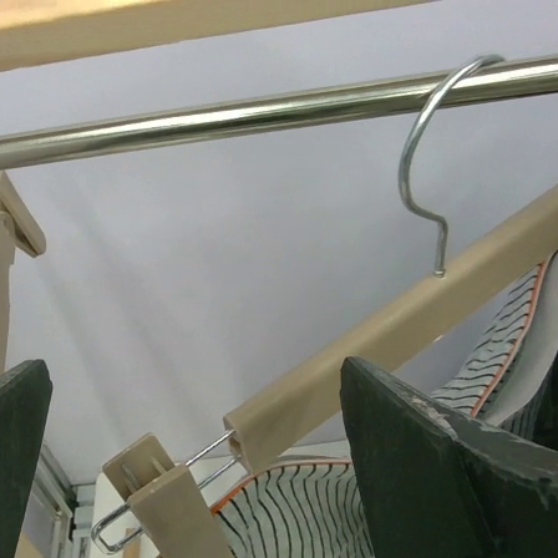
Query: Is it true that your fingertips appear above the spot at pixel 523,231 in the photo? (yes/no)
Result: No.
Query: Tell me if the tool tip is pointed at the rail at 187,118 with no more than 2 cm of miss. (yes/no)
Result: No.
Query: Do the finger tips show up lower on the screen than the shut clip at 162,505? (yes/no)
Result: No.
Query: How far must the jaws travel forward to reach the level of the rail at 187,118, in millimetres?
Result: 54 mm.
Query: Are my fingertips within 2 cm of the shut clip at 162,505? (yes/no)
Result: No.
